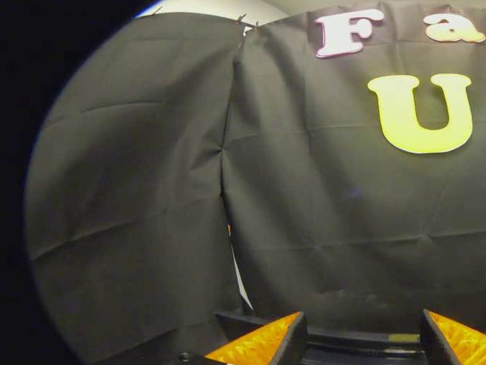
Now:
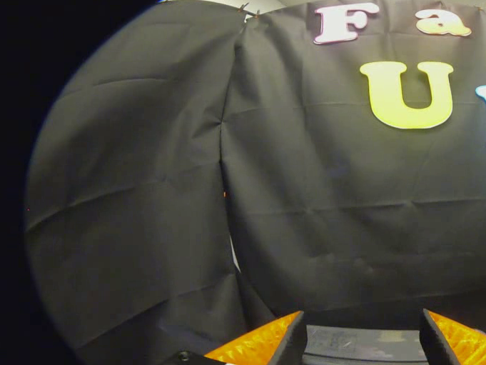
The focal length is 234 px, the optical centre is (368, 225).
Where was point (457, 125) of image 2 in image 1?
[477, 147]
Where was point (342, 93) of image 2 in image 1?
[350, 114]
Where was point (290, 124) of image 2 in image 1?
[294, 151]
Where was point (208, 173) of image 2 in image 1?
[210, 208]
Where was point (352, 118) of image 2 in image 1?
[361, 143]
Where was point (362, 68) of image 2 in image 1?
[371, 84]
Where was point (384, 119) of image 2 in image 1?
[396, 143]
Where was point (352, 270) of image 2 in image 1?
[365, 306]
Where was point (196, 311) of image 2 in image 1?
[205, 343]
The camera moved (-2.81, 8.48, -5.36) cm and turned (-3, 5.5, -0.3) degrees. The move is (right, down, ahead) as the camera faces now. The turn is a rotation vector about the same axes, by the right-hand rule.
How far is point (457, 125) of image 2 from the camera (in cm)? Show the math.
In image 1: (477, 147)
Lens distortion: too large to triangulate
Estimated depth ≈ 67.7 cm
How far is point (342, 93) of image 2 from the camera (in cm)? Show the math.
In image 1: (350, 114)
Lens distortion: too large to triangulate
Estimated depth ≈ 66.2 cm
